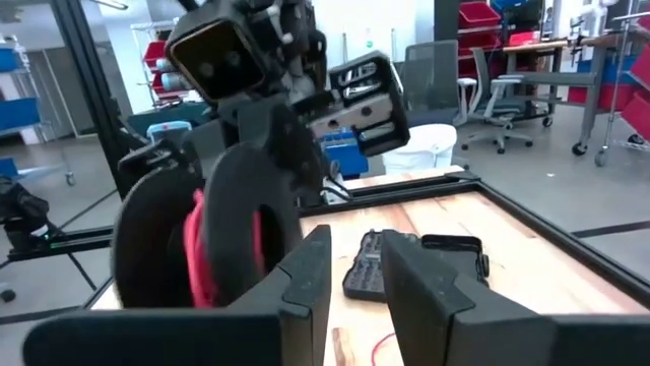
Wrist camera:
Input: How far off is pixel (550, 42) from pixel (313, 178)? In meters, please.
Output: 4.04 m
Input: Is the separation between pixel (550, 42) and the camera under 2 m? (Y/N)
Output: N
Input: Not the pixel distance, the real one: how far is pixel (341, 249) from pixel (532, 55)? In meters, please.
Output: 3.99 m
